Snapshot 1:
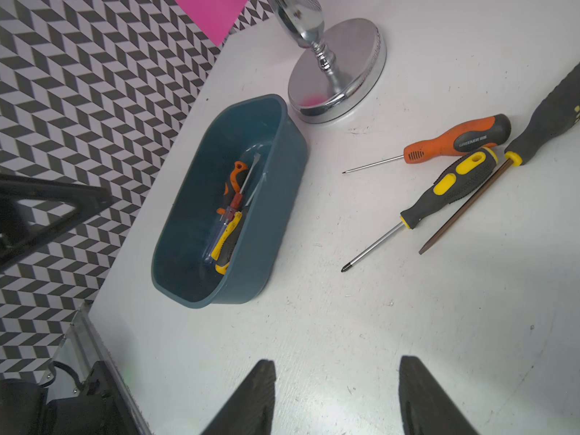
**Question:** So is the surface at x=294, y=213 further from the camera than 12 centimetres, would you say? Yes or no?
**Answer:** yes

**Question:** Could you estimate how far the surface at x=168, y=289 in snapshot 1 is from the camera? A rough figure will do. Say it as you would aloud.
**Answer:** twenty-eight centimetres

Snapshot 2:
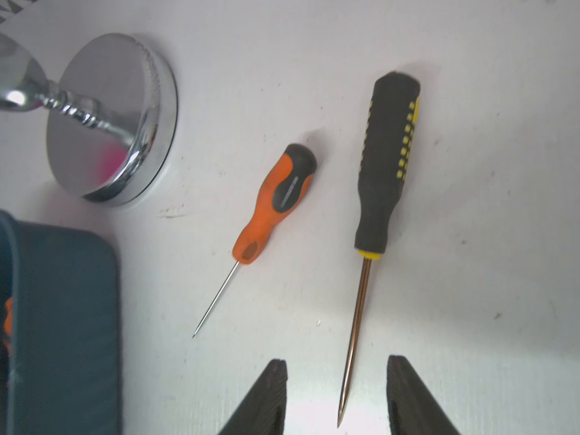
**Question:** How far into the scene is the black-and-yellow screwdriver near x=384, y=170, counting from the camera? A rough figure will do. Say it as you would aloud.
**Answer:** twelve centimetres

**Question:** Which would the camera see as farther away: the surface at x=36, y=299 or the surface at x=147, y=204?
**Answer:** the surface at x=147, y=204

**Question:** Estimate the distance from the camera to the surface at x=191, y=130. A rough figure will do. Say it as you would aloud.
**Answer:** twenty-two centimetres

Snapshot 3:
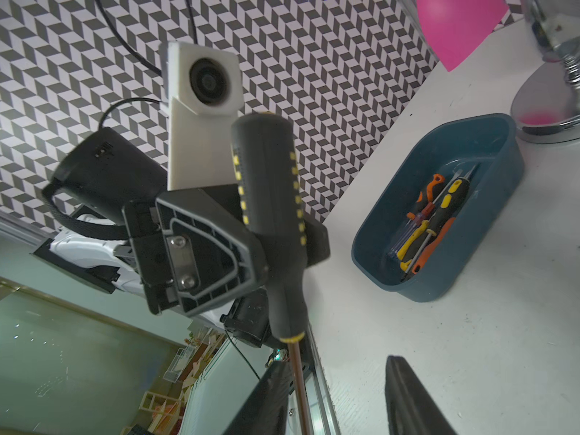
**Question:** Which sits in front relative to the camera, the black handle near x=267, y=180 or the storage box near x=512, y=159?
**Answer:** the black handle

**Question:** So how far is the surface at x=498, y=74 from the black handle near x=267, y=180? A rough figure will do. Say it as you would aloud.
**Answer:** fifty-two centimetres

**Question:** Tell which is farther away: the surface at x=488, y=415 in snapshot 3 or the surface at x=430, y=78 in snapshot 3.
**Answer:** the surface at x=430, y=78 in snapshot 3

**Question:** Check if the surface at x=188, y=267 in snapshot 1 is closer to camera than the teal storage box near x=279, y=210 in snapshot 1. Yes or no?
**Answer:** no

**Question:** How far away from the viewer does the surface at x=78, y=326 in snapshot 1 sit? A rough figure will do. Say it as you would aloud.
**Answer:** fifty-two centimetres

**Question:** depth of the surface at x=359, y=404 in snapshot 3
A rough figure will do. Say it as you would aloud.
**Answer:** twenty-eight centimetres

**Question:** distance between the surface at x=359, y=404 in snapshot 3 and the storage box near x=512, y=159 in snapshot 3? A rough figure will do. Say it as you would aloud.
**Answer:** thirty-one centimetres

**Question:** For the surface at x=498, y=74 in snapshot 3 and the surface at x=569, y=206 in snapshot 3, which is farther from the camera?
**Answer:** the surface at x=498, y=74 in snapshot 3

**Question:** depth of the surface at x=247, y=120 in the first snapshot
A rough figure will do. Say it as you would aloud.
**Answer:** thirty-five centimetres

